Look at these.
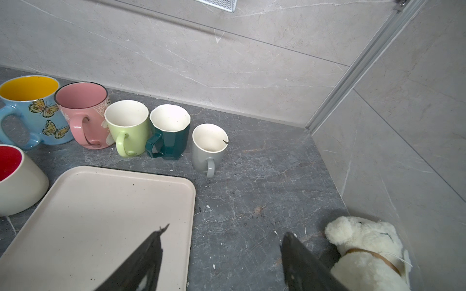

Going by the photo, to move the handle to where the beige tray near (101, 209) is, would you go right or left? Left
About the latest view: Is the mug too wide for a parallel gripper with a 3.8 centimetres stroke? Yes
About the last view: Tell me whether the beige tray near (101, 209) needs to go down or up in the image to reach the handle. Up
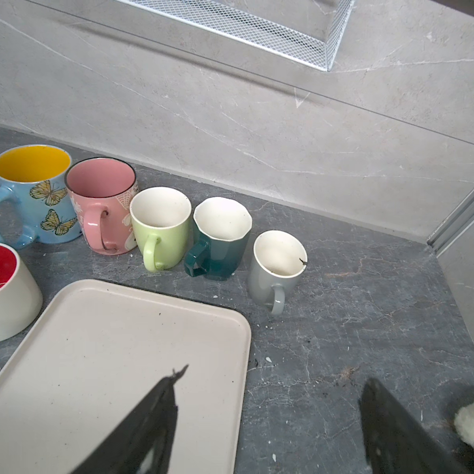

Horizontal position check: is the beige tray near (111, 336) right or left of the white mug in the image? Left
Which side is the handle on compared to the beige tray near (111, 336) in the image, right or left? Right
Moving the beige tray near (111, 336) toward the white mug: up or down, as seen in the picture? Up
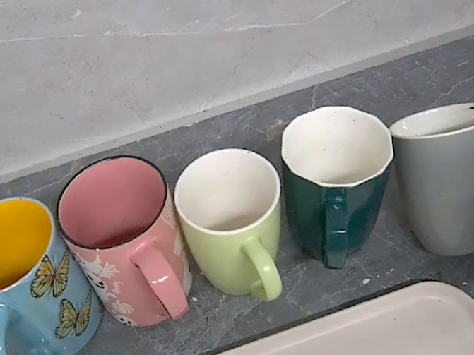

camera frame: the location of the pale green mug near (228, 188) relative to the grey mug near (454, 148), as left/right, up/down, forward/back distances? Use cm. Left 16.5 centimetres, down 2.4 centimetres, forward 5.6 centimetres
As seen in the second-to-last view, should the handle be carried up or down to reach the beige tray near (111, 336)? Down
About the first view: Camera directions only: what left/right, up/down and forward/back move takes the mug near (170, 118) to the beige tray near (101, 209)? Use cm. Left 11.4 centimetres, down 17.3 centimetres, back 6.1 centimetres
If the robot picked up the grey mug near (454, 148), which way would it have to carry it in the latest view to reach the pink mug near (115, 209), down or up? Down
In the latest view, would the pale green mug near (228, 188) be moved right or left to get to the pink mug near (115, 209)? Left
